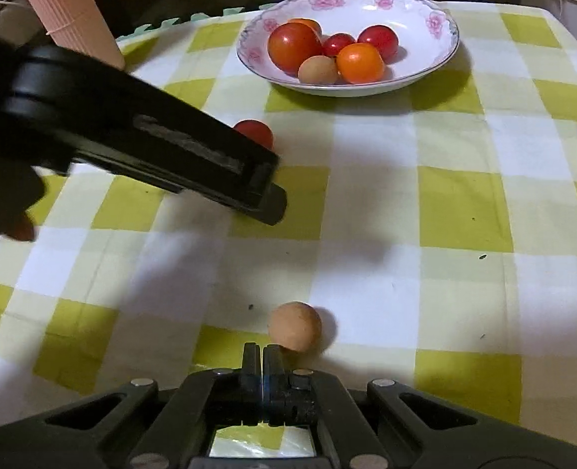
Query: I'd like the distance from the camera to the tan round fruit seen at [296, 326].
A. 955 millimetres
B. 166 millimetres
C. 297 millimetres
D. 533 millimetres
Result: B
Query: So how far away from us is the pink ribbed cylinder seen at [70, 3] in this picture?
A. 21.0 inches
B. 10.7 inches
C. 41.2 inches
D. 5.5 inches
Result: B
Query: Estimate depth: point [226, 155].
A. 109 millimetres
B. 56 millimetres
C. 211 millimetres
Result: A
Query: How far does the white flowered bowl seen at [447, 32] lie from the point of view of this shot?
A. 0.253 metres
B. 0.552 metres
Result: A
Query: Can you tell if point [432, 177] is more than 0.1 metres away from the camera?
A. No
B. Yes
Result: B
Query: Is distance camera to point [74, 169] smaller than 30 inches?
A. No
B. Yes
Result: B
